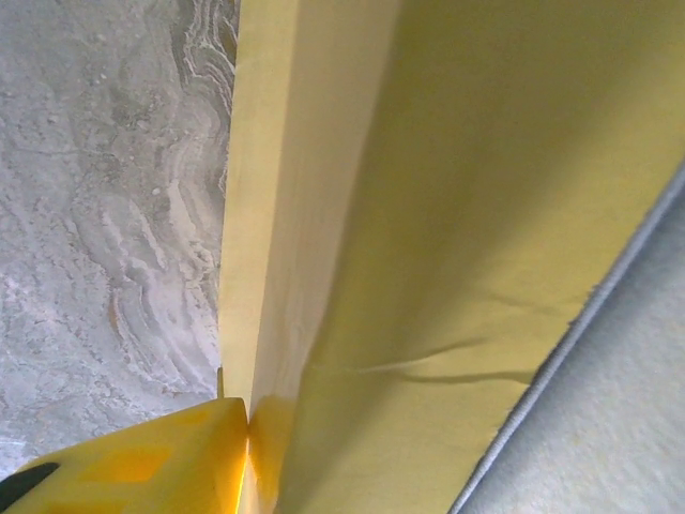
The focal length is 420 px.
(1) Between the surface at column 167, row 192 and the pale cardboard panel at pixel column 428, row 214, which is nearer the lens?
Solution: pale cardboard panel at pixel column 428, row 214
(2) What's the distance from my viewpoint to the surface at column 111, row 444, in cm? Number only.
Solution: 6.9
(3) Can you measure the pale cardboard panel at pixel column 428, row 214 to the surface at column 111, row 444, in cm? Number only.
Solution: 6.4
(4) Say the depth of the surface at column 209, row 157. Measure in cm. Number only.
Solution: 15.6
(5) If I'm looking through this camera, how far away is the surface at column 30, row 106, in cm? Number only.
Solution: 12.1
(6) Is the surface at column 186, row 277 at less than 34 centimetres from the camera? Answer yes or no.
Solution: yes
